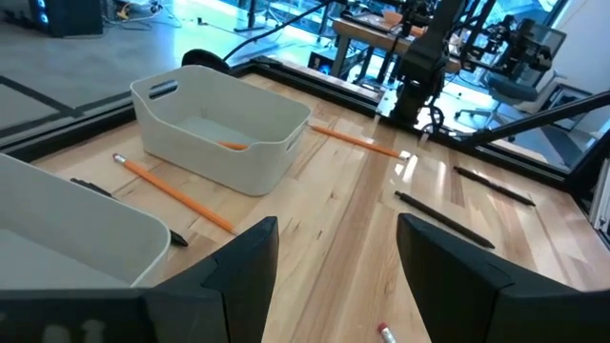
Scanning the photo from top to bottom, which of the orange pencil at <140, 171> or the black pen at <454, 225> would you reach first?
the orange pencil
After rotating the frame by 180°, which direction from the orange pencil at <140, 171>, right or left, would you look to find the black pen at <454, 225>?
left
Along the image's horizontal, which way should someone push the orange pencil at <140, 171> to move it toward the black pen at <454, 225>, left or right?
right
